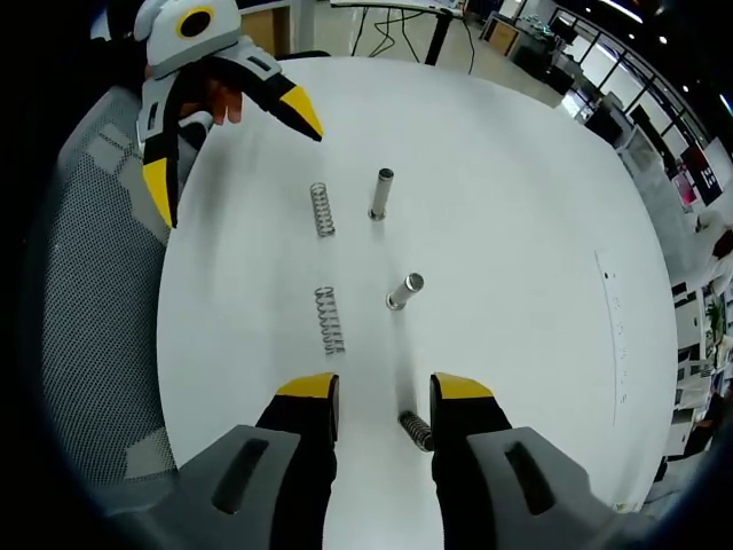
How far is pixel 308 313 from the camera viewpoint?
0.19 metres

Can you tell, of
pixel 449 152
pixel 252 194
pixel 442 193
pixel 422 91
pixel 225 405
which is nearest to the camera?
pixel 225 405

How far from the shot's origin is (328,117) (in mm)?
268

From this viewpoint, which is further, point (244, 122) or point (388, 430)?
point (244, 122)

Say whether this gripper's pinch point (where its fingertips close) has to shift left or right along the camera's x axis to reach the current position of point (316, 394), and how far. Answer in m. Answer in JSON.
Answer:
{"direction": "left", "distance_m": 0.028}

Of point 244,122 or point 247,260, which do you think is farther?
point 244,122

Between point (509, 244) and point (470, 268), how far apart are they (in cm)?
6.4

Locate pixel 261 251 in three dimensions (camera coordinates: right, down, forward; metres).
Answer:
(-0.101, -0.017, 0.197)

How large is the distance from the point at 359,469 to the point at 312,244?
196mm

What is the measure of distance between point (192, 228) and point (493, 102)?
53.7 centimetres

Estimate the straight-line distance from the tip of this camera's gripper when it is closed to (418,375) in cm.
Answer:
6.7

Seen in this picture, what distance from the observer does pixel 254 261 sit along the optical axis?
0.19 meters

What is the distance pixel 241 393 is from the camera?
15.5 centimetres

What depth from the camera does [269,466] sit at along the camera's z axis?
0.04 meters

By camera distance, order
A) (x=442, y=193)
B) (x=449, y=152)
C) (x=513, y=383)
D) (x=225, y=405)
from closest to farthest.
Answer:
(x=225, y=405)
(x=513, y=383)
(x=442, y=193)
(x=449, y=152)

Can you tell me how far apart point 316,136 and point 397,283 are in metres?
0.14

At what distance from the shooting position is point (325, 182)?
0.755 ft

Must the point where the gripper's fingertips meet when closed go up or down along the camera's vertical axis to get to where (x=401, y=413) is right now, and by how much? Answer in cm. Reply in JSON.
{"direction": "down", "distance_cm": 5.0}

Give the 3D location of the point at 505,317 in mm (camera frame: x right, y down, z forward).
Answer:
(124, 45, 208)

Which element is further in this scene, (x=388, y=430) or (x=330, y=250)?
(x=330, y=250)

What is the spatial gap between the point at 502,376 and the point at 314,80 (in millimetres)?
480

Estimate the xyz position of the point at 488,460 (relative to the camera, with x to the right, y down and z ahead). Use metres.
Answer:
(0.028, 0.047, 0.042)

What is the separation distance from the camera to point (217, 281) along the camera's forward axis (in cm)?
18.2

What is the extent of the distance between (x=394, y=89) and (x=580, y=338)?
1.471 ft

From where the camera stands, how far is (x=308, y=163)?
0.24 m

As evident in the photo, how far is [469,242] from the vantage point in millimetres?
230

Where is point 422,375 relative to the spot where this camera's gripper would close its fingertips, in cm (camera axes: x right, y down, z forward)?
(3.3, 2.2, 5.6)
